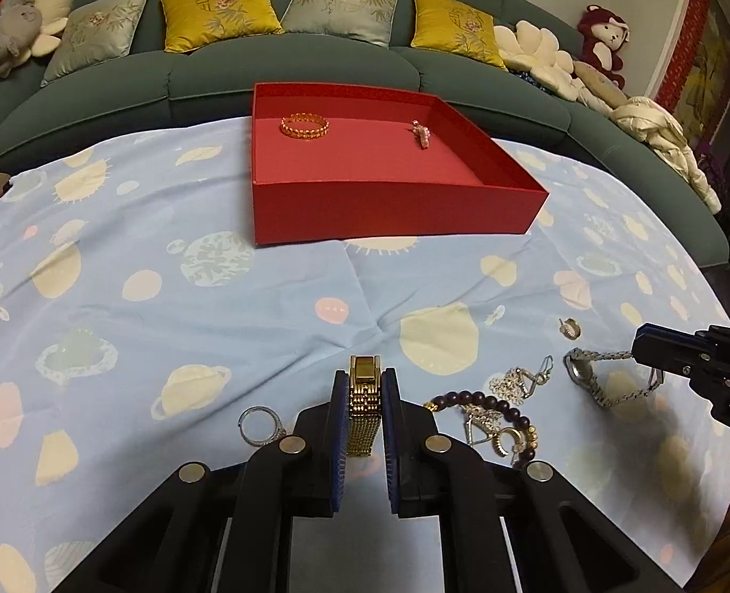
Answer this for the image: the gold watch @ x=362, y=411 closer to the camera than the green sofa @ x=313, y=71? yes
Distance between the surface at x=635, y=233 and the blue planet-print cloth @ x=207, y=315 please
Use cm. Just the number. 54.2
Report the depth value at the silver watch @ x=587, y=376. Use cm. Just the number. 18.8
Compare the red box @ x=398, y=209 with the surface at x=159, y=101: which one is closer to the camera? red box @ x=398, y=209
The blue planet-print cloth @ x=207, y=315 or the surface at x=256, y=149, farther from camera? surface at x=256, y=149
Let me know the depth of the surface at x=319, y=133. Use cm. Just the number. 32.6
